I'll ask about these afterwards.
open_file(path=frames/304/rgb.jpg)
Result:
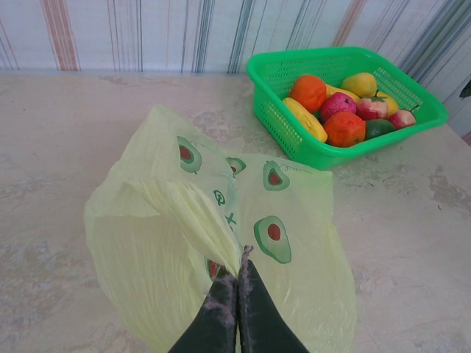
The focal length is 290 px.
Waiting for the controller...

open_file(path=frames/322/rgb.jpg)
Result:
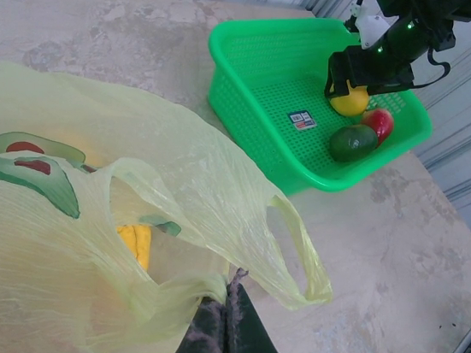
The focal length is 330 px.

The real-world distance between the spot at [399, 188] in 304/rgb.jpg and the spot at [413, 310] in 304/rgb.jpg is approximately 22.7 centimeters.
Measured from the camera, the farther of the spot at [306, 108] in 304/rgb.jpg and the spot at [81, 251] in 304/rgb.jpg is the spot at [306, 108] in 304/rgb.jpg.
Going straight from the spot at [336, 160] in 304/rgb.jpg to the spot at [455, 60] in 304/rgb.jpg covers 59.8 centimeters.
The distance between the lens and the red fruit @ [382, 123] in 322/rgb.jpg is 57.3 centimeters.
